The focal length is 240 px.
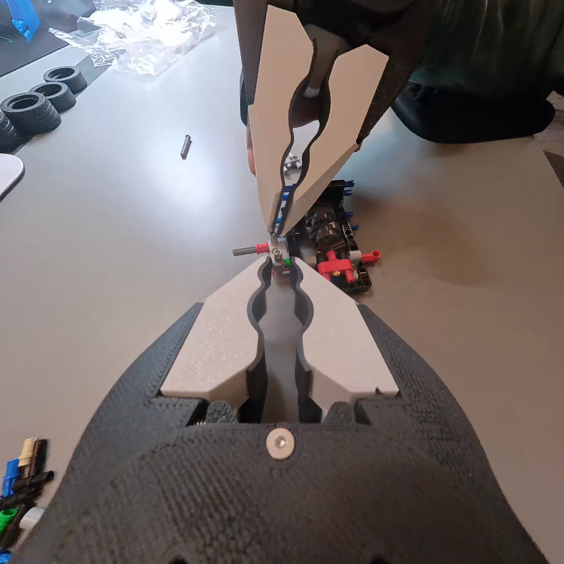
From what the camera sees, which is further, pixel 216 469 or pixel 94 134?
pixel 94 134

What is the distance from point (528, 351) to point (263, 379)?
0.595 ft

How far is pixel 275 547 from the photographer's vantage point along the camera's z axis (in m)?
0.038

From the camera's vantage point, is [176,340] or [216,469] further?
[176,340]

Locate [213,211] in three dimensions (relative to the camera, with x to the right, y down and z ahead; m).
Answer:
(-0.062, -0.064, 0.216)

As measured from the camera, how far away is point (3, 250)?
19.0 cm

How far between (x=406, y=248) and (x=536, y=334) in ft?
0.345

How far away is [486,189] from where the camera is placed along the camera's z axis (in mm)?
237

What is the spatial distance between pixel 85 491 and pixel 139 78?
45.3cm

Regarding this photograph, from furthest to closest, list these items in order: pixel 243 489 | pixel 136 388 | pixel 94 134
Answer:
pixel 94 134 → pixel 136 388 → pixel 243 489

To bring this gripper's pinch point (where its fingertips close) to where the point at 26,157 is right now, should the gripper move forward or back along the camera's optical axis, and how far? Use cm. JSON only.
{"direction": "forward", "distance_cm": 9.1}

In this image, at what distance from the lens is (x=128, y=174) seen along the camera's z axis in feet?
0.774

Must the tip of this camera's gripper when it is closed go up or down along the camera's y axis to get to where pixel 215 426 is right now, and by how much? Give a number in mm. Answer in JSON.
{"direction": "down", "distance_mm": 47}

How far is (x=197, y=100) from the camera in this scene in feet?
0.998

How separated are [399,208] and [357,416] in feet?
0.696

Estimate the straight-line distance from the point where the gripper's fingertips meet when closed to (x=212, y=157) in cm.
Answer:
17.1

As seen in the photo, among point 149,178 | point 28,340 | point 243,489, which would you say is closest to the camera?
point 243,489

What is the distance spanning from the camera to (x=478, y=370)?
0.511ft

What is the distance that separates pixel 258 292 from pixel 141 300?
11.8 centimetres

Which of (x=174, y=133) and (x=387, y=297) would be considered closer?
(x=387, y=297)

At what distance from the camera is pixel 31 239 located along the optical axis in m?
0.196

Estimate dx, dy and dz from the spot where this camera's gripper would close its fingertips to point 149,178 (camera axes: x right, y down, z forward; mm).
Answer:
(-131, -88, 81)

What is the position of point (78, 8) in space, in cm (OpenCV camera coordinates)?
(-31.4, -42.1, 36.4)

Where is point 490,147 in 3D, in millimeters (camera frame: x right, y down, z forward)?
(238, -154, 271)

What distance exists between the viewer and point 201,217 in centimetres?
21.3

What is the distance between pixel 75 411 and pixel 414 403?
17.9 centimetres

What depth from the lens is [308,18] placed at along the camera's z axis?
0.391 feet
